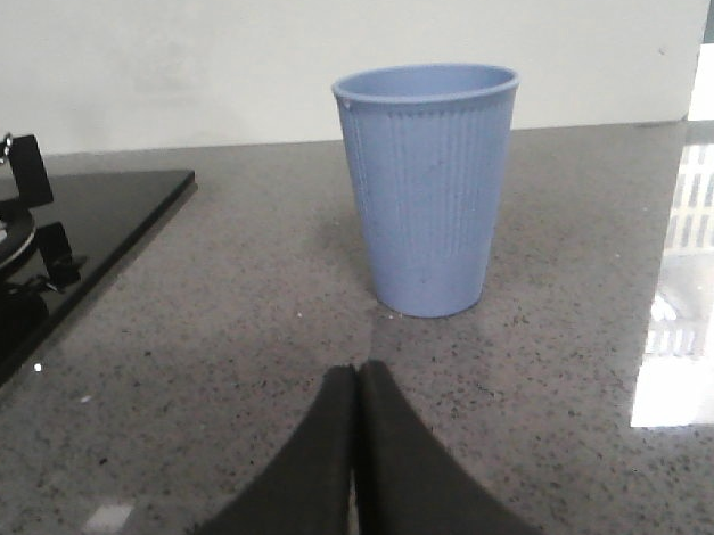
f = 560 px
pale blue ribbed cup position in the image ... [427, 192]
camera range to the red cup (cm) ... No red cup in view.
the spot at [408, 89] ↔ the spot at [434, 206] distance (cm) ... 7.8
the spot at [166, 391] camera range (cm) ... 23.8
